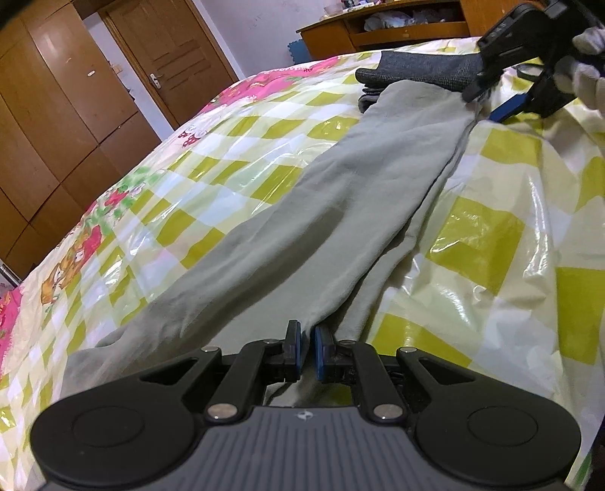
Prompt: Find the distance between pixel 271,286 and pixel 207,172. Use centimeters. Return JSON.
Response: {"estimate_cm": 32.2}

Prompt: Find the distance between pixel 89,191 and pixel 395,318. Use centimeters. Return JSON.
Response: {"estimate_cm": 230.5}

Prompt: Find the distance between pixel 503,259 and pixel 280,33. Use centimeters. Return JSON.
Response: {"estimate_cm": 243.8}

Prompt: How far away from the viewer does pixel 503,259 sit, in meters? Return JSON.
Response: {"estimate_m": 0.142}

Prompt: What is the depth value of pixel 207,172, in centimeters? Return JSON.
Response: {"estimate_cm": 42.4}

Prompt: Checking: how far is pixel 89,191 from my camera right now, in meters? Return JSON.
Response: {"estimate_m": 1.622}

